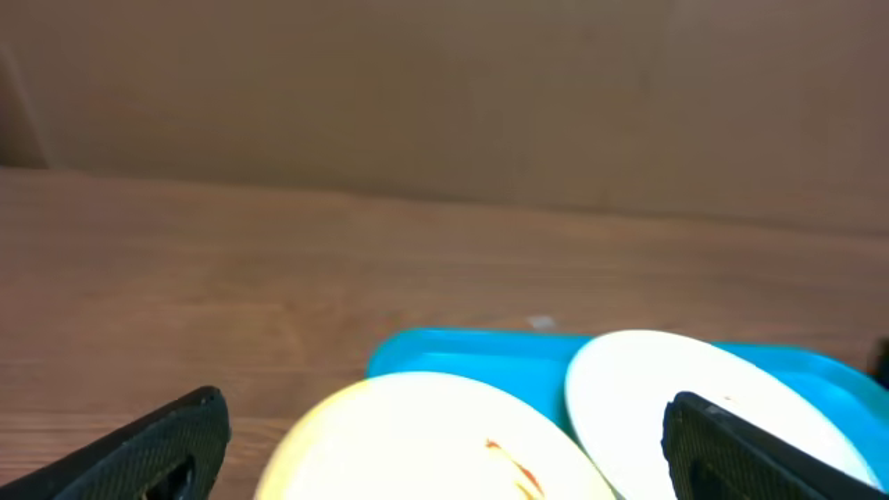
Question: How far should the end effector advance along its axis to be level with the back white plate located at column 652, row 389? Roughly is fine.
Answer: 20 cm

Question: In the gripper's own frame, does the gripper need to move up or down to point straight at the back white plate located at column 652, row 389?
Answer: down

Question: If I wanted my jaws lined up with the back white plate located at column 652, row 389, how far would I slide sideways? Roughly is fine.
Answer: right: 16 cm

